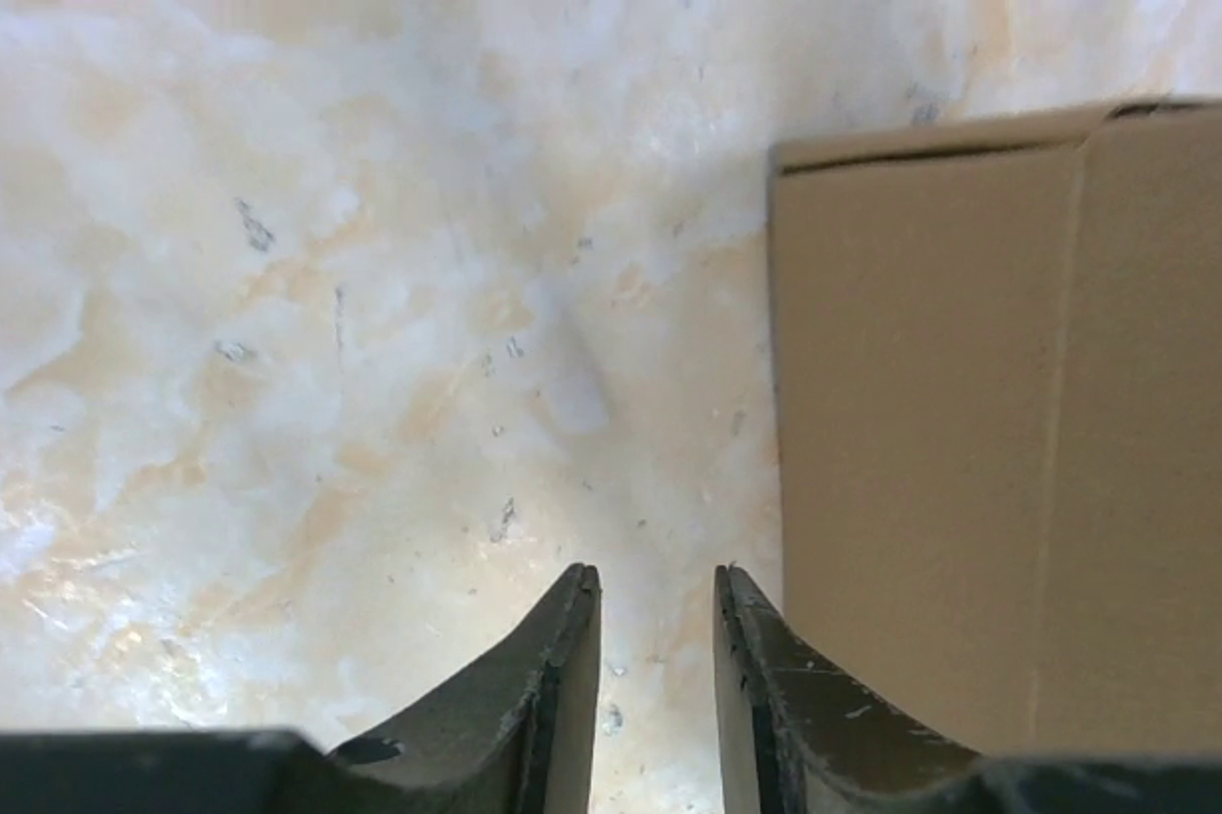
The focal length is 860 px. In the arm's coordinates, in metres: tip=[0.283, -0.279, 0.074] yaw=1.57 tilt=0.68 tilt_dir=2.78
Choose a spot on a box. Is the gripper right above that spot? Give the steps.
Box: pixel (1129, 307)
Going straight down, the gripper lands at: (584, 498)
Gap right in the picture ≈ 0.057 m
Gap up in the picture ≈ 0.049 m
Picture right, in the arm's axes = (cos(yaw), sin(yaw)) = (cos(1.57), sin(1.57)) = (0.001, 1.000)
Picture up, in the arm's axes = (-sin(yaw), cos(yaw)) = (-1.000, 0.001)
Move = gap right × picture right + gap up × picture up = 0.057 × (0.001, 1.000) + 0.049 × (-1.000, 0.001) = (-0.049, 0.057) m
Target = tip + move = (0.283, -0.279) + (-0.049, 0.057) = (0.234, -0.222) m
Length of the move = √((-0.049)² + 0.057²) = 0.075 m
Lined up (within 0.02 m)? 0.075 ≥ 0.02, so no
